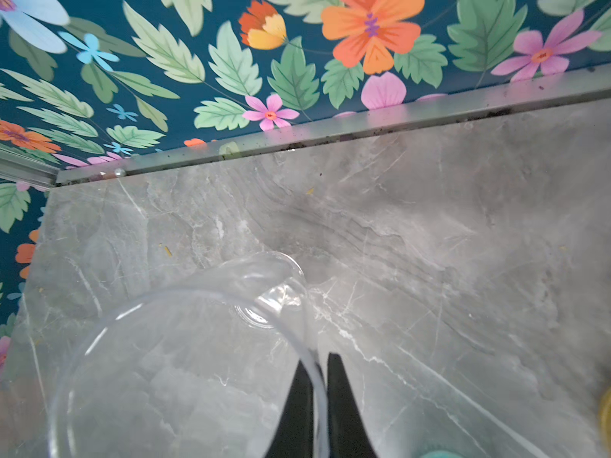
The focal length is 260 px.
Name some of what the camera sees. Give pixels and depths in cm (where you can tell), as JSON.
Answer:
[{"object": "table", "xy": [450, 238], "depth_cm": 19.9}, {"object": "clear glass", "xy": [173, 356]}]

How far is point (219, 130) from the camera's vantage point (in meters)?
0.32

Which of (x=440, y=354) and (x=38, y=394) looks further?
(x=38, y=394)

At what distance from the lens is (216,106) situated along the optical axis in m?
0.28

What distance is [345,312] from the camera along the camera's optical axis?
0.22 metres

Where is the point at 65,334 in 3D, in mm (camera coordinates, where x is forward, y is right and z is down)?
(361, -317, 131)

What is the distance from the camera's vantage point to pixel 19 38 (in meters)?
0.22

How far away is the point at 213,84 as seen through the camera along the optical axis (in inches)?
9.98

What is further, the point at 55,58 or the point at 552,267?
the point at 55,58

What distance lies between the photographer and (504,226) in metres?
0.19

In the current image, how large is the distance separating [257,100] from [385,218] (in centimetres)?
17.5

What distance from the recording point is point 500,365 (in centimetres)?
17.3

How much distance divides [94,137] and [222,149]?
19.0cm

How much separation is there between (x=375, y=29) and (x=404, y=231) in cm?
14.8

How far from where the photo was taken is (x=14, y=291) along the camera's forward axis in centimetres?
47.3

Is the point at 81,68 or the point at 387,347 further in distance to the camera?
the point at 81,68

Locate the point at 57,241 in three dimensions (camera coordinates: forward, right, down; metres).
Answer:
(0.413, -0.380, 0.018)

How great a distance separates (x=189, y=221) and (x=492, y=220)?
30.7cm
